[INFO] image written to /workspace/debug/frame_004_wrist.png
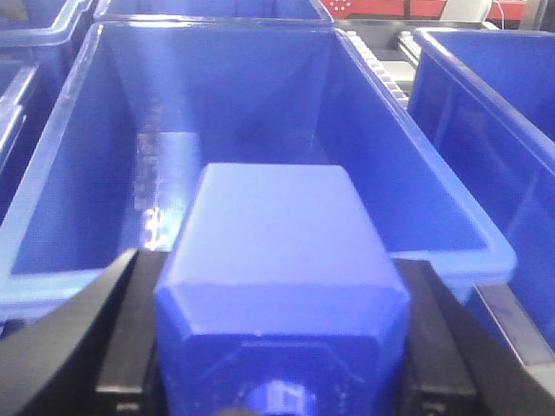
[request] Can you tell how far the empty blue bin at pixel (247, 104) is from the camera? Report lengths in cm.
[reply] Roughly 68.8 centimetres.
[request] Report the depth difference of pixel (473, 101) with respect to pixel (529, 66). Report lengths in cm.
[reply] Depth difference is -18.1 centimetres.
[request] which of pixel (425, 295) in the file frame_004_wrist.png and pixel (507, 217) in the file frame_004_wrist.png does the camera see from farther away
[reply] Looks like pixel (507, 217) in the file frame_004_wrist.png.
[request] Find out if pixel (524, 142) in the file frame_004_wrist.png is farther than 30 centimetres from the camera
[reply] yes
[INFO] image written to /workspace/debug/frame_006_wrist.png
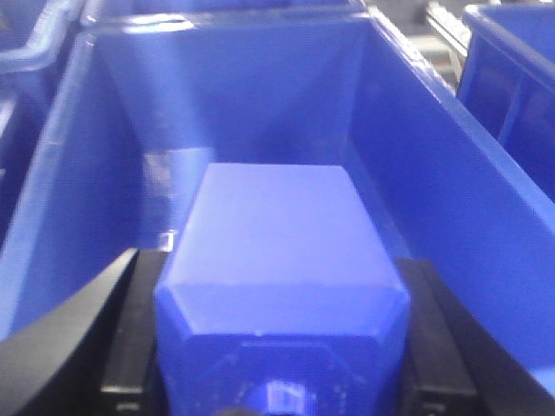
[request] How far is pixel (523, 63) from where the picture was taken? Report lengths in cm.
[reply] Its depth is about 48.8 centimetres.
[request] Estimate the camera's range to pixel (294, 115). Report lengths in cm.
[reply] I'd estimate 63.3 centimetres.
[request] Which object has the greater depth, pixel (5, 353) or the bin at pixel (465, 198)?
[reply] The bin at pixel (465, 198) is the more distant one.
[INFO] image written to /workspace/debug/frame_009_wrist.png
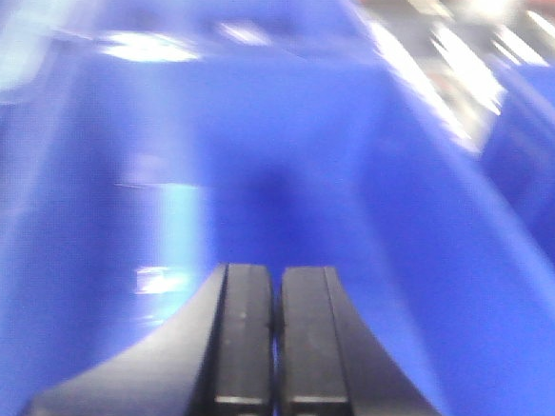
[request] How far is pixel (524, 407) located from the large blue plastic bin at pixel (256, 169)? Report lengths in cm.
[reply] It's about 37.0 centimetres.
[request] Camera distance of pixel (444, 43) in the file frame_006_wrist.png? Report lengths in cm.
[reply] 97.3 centimetres, roughly.
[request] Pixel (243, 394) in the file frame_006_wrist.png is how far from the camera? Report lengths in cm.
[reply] 7.4 centimetres, roughly.
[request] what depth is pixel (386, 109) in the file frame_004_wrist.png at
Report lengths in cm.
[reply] The depth is 47.8 centimetres.
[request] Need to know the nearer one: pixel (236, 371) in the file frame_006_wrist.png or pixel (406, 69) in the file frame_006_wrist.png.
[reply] Pixel (236, 371) in the file frame_006_wrist.png sits closer.
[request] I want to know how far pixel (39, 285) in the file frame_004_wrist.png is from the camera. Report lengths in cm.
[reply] It's about 26.2 centimetres away.
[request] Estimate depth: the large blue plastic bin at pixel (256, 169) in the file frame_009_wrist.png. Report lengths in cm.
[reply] The large blue plastic bin at pixel (256, 169) in the file frame_009_wrist.png sits about 58.5 centimetres away.
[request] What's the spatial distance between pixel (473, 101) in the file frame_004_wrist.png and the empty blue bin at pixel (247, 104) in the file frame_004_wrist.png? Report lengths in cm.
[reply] Best guess: 30.8 centimetres.
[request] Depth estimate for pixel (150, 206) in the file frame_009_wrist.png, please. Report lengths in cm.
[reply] I'd estimate 54.7 centimetres.
